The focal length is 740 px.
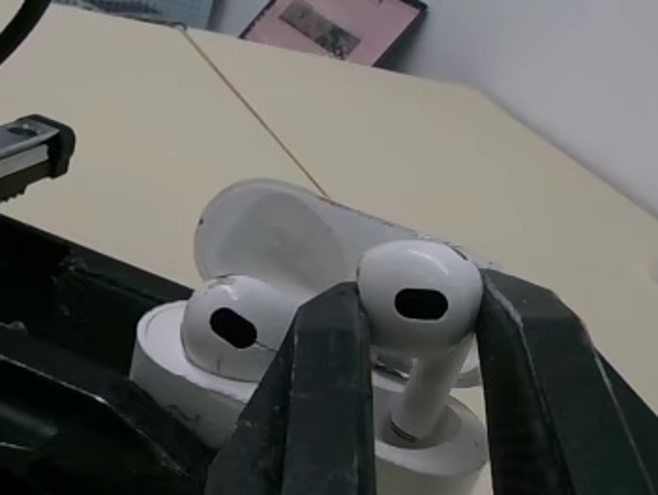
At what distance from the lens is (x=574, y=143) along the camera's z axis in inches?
31.29

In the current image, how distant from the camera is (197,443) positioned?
9.5 cm

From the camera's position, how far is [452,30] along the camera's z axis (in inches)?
37.83

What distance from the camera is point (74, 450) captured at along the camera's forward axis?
90mm

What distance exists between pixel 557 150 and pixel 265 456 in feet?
2.515

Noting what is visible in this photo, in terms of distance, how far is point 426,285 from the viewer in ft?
0.294

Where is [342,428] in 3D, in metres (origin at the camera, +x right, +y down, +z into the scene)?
(0.001, 0.017, 0.067)

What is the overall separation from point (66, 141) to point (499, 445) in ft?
0.384

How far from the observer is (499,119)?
0.807 m

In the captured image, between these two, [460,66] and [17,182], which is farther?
[460,66]

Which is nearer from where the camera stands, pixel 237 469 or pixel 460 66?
pixel 237 469

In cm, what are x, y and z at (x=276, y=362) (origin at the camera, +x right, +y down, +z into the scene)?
(-0.6, 1.3, 8.4)

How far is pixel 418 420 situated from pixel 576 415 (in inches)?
1.40

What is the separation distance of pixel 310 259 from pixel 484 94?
84.6 cm

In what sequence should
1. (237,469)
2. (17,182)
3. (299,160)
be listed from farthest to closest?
(299,160) → (17,182) → (237,469)

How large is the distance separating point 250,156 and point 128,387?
1.390 feet

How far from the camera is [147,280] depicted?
0.431ft

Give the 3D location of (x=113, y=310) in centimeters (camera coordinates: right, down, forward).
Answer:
(-3.7, 1.1, 12.8)

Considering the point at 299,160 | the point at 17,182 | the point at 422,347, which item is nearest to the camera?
the point at 422,347

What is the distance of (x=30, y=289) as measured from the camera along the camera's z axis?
129 millimetres

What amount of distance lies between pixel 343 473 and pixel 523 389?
2.1 centimetres

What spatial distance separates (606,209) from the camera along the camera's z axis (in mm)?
668
